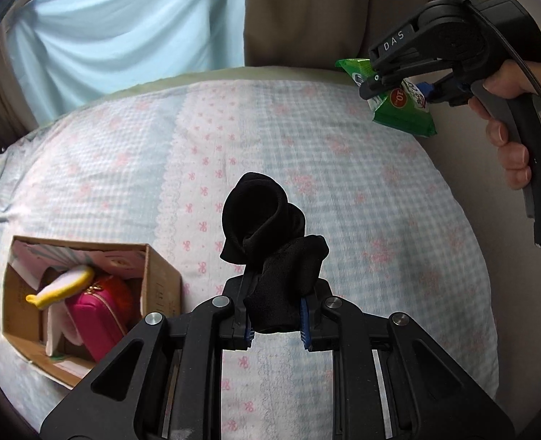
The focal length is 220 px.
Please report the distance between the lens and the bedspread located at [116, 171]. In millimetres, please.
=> The bedspread located at [116, 171] sits about 356 millimetres away.
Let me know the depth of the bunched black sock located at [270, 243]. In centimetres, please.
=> 10.0 centimetres, roughly.
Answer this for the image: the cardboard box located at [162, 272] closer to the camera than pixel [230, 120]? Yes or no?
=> Yes
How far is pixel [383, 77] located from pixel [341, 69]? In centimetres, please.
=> 61.9 centimetres or so.
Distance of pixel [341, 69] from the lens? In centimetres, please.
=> It's roughly 59.0 centimetres from the lens.
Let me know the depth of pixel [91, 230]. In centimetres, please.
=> Roughly 29.6 centimetres from the viewpoint.
